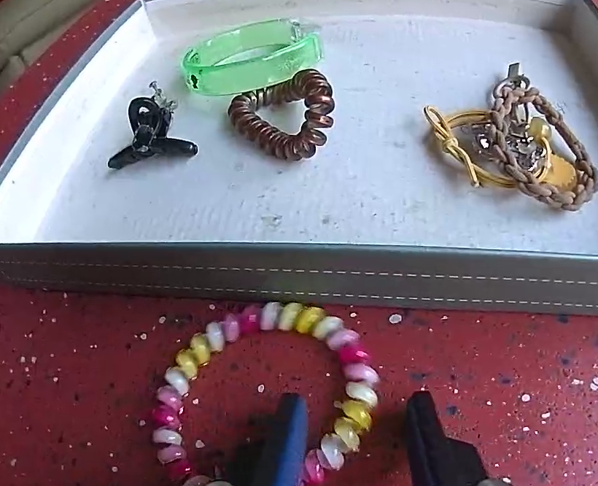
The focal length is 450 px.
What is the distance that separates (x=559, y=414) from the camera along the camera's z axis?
113 mm

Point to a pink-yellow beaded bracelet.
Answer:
(229,334)

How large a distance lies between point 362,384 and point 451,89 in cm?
14.8

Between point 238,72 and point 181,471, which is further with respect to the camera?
point 238,72

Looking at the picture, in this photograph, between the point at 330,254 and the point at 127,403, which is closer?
the point at 330,254

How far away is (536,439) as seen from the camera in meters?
0.110

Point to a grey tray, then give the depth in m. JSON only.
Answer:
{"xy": [335, 275], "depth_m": 0.128}

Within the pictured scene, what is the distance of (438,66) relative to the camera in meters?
0.214

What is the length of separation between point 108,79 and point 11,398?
192 mm

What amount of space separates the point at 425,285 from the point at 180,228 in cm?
9.9

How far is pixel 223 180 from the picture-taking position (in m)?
0.186

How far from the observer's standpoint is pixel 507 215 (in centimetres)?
15.4

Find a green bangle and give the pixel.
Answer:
(251, 56)

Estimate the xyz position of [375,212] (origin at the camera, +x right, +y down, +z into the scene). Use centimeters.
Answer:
(2.8, -1.1, 16.4)

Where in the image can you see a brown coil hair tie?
[280, 122]

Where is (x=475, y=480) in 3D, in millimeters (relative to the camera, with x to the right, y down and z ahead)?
(34, 46, 73)

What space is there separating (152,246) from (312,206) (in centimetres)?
6.6

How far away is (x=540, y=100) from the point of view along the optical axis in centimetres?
16.9

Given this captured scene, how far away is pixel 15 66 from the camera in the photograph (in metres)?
0.777

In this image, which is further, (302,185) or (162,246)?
(302,185)

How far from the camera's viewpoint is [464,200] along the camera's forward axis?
0.161m
